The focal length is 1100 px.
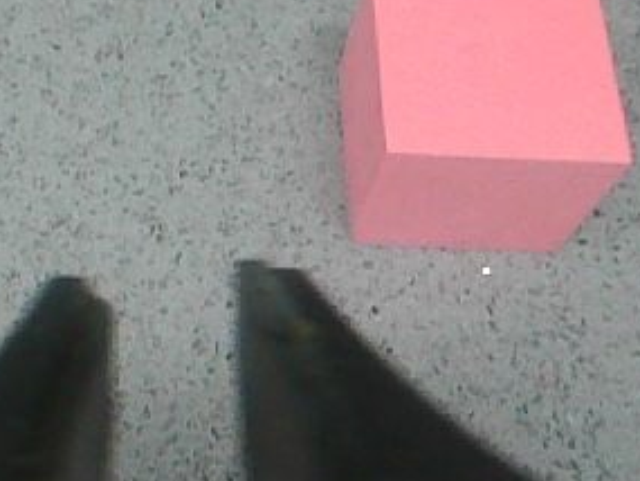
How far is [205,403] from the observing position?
0.305m

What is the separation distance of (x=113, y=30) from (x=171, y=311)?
9.6cm

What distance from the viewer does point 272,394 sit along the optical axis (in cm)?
10.6

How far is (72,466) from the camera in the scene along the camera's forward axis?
0.094 meters

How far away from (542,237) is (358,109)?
0.205ft

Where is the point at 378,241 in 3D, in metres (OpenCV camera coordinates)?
(0.017, 0.000, 0.328)

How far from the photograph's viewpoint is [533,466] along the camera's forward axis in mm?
312

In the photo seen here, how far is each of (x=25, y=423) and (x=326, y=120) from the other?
26.4 cm

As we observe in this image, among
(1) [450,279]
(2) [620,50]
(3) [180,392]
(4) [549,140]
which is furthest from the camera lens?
(2) [620,50]

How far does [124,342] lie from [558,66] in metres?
0.138

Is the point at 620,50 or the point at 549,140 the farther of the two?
the point at 620,50

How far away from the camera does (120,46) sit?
1.130ft

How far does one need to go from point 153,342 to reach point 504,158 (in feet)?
0.354

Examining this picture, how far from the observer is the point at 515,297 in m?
0.331

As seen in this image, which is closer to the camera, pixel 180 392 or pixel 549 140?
pixel 549 140

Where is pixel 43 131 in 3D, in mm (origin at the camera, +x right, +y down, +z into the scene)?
(-84, -33, 330)

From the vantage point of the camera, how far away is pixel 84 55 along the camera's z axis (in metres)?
0.342

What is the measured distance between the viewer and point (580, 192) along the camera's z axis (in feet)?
0.975

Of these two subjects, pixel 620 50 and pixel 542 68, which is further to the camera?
pixel 620 50

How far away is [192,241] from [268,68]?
0.064 metres

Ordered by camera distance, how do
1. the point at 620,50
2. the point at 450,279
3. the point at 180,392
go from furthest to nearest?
the point at 620,50 → the point at 450,279 → the point at 180,392

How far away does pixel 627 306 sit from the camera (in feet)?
1.098

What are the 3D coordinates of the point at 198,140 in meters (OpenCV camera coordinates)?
(-0.037, -0.030, 0.335)
